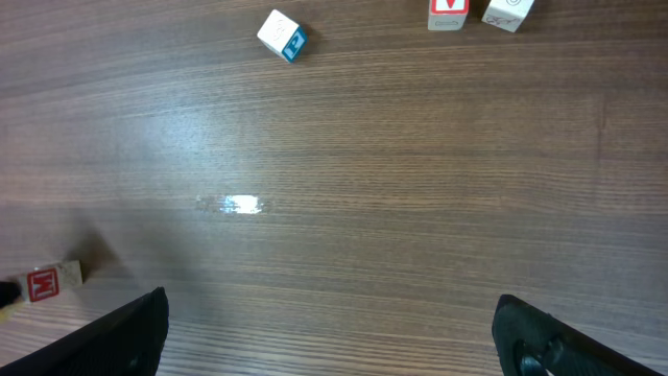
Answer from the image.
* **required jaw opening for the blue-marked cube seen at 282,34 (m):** 0.042
